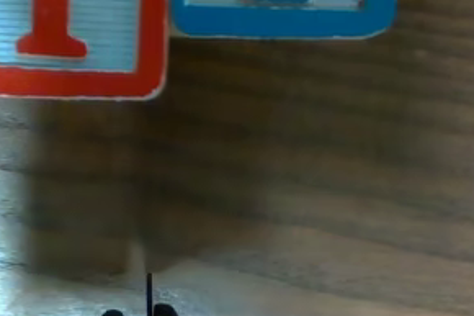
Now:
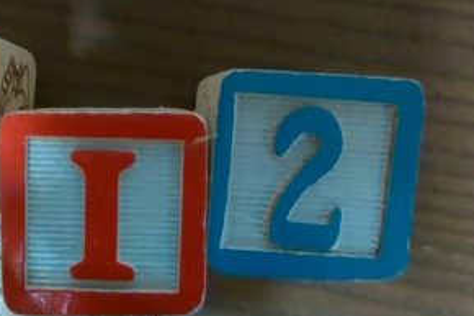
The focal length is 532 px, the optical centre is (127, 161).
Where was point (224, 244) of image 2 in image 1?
[189, 2]
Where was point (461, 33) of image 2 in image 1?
out of view
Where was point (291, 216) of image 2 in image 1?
out of view
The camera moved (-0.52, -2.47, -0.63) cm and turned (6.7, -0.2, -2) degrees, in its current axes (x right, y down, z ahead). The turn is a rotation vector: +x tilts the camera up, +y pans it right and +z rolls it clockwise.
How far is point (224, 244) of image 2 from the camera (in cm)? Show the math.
Match in image 1: (189, 2)
Lens distortion: small
With the camera's turn undone = (189, 2) rotated by (-6.7, 0.2, 2) degrees = (193, 70)
Parallax in y = 70 - 244 = -174 px
Pixels from centre = 70 - 161 = -91 px
Depth = (focal length * move down - pixels from centre * move ahead) / parallax = (532 * (-2.47) - (-91) * (-0.63)) / (-174) = (-1314.04 - 57.33) / (-174) = -1371.37 / (-174) = 7.9 cm
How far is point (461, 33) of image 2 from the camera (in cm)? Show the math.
Match in image 1: out of view, so can't triangulate
Estimated depth ≈ 10.3 cm
